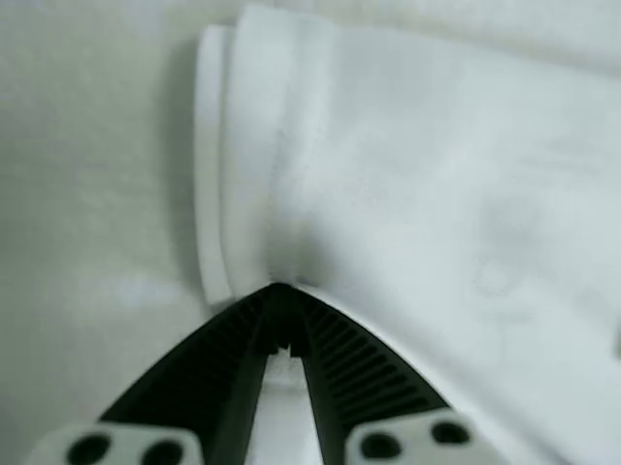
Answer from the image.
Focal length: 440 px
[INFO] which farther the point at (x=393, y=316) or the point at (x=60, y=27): point at (x=393, y=316)
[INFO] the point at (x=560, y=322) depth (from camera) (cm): 14.9
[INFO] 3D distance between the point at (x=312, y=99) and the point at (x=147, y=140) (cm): 4.8
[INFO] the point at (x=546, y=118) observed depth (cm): 13.4
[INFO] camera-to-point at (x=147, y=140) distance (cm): 12.3
